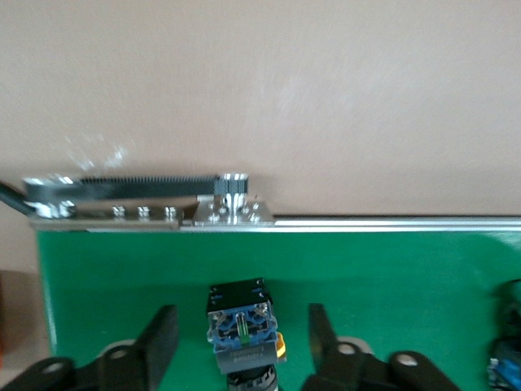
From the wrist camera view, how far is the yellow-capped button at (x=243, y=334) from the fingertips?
roughly 0.9 centimeters
